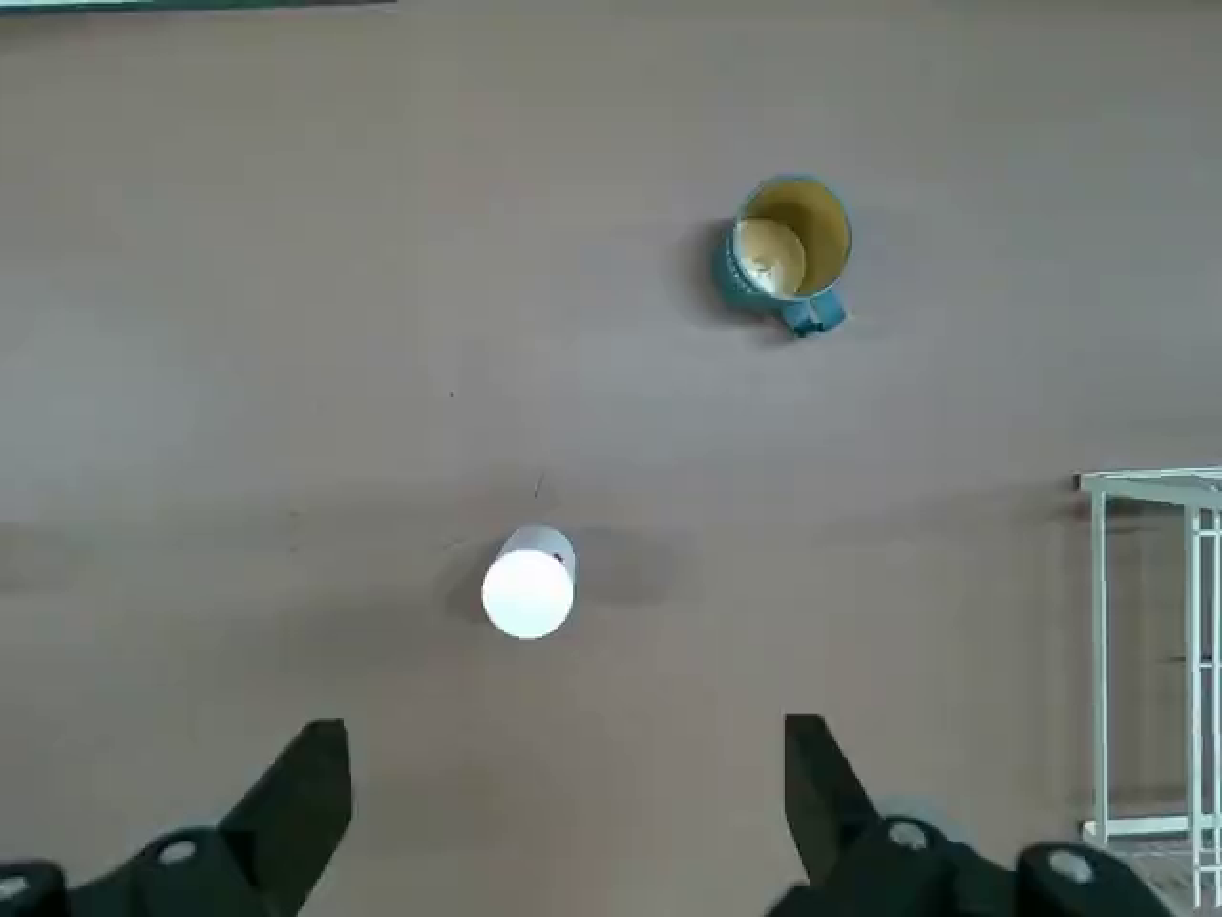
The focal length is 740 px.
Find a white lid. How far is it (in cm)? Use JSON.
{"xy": [527, 587], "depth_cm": 47.2}
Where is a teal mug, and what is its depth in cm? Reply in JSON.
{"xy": [783, 256], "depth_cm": 56.3}
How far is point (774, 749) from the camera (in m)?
0.595
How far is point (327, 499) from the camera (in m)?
0.573
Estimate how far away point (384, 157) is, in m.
0.558
